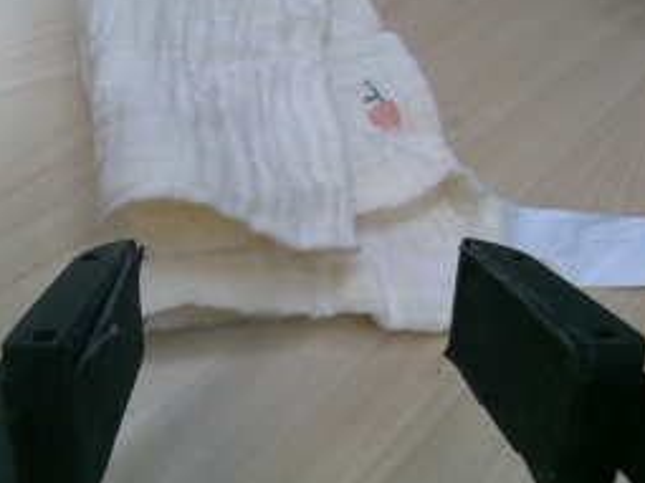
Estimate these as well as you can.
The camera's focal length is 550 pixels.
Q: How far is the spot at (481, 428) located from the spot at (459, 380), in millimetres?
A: About 15mm.
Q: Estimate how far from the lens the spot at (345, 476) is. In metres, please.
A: About 0.151m.
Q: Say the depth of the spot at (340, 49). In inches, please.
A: About 10.3in.
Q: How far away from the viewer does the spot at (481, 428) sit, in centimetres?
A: About 17.3cm.
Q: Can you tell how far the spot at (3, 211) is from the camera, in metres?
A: About 0.160m.
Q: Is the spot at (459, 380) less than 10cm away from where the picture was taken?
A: No.
